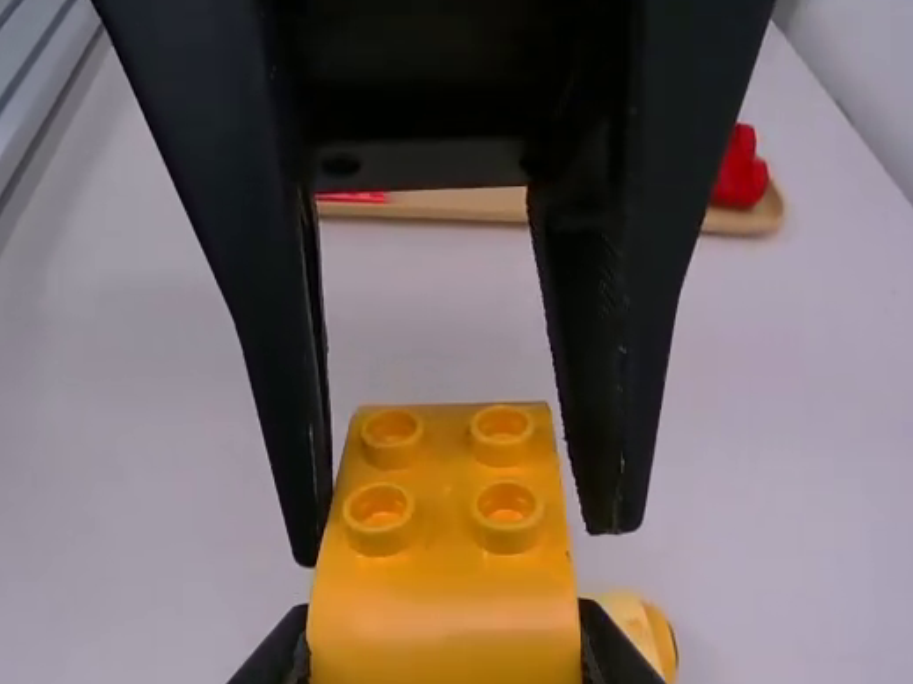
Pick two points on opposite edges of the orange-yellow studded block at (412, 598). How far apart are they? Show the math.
Real size: about 3.1 cm
Edges: (311, 600), (575, 596)
Apparent size = sqrt((575 - 311)^2 + (600 - 596)^2) = 264 px
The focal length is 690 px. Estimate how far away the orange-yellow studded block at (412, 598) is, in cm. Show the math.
Distance = focal length * real size / apparent size = 690 * 3.1 / 264 = 8.1 cm
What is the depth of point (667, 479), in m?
0.365
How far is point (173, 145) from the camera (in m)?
0.079
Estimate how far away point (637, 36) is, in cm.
8.3
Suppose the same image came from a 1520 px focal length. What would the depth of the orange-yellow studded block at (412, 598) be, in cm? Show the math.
Distance = focal length * real size / apparent size = 1520 * 3.1 / 264 = 17.8 cm
